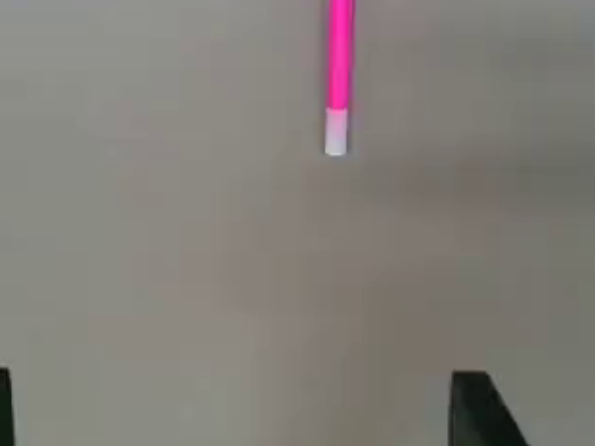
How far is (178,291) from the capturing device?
0.610 metres

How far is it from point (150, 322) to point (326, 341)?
14.5 centimetres

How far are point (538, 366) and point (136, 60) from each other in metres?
0.405

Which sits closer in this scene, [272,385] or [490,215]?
[490,215]

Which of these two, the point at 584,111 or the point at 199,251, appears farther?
the point at 199,251

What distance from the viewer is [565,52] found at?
0.538m

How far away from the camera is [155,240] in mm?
594

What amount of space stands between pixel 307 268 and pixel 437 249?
103 millimetres

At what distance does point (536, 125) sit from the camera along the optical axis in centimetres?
55.7

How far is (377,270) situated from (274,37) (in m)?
0.201

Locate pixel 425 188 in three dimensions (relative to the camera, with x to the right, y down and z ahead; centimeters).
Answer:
(9.8, -2.8, 57.5)

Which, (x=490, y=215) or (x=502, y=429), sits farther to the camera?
(x=490, y=215)

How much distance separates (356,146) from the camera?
564mm

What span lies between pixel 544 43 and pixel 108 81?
0.325 metres

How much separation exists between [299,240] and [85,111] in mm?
194

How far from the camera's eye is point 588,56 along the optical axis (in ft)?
1.766

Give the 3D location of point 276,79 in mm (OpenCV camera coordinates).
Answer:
(-16, -108, 547)

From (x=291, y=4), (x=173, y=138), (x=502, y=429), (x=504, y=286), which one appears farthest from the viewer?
(x=504, y=286)

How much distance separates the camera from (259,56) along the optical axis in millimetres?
542

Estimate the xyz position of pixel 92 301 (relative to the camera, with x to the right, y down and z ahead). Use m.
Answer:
(-0.168, 0.063, 0.614)

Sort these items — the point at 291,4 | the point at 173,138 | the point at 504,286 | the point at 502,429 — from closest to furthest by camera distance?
the point at 502,429, the point at 291,4, the point at 173,138, the point at 504,286

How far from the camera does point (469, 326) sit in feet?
2.020

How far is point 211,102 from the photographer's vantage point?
554mm
